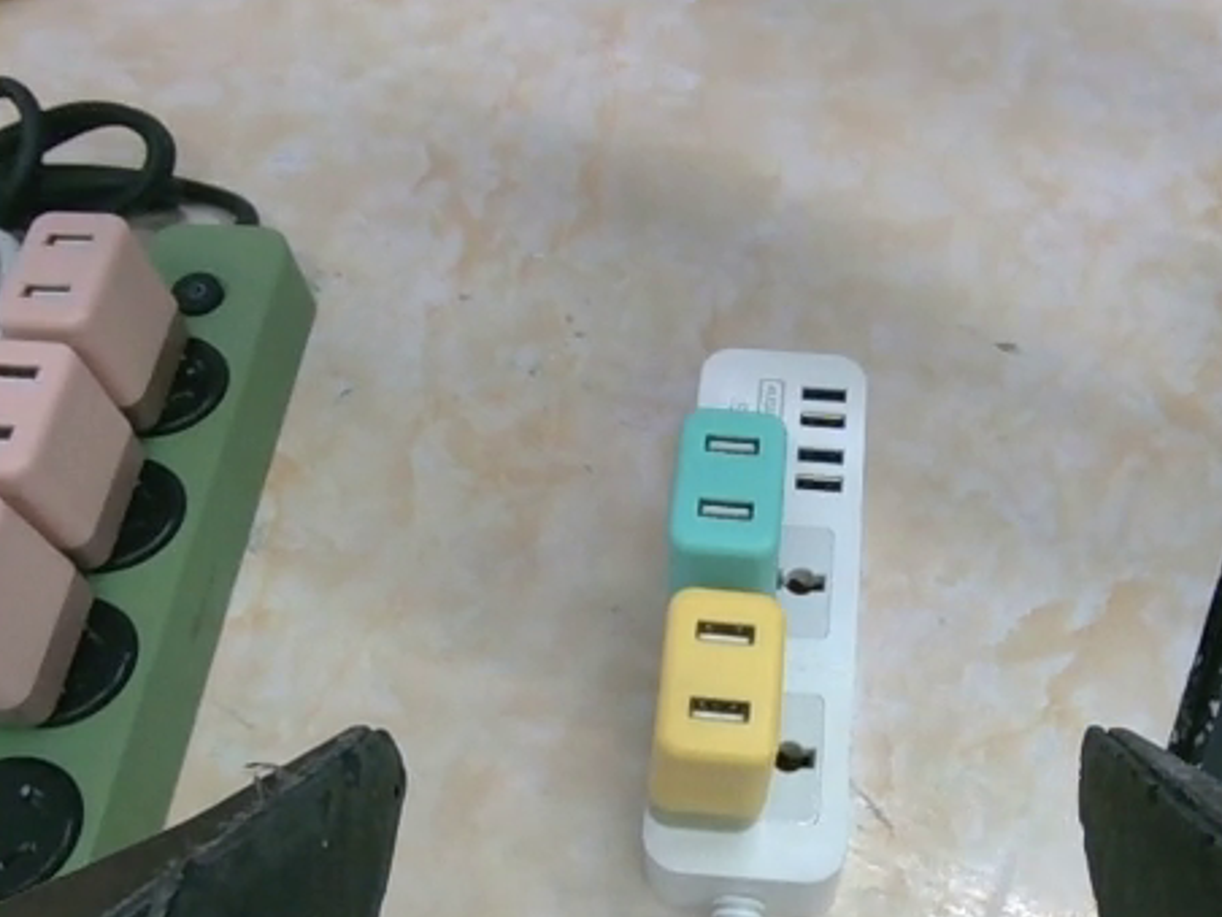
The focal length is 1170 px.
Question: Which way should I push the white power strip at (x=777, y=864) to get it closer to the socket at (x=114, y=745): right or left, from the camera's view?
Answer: left

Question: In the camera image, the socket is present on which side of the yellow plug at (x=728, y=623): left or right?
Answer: left

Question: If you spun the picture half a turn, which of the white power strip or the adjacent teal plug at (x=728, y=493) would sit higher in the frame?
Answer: the white power strip

